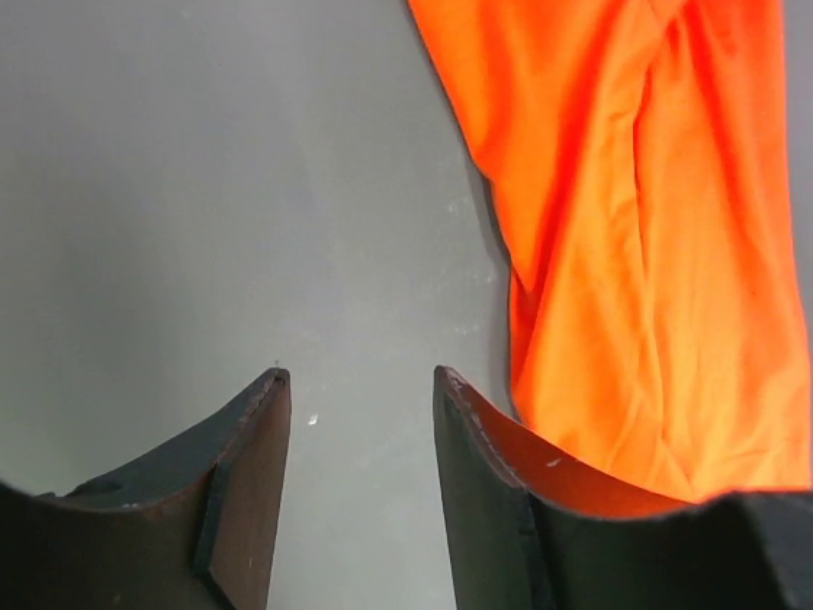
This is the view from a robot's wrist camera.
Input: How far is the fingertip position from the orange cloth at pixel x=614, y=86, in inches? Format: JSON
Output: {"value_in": 8.5}
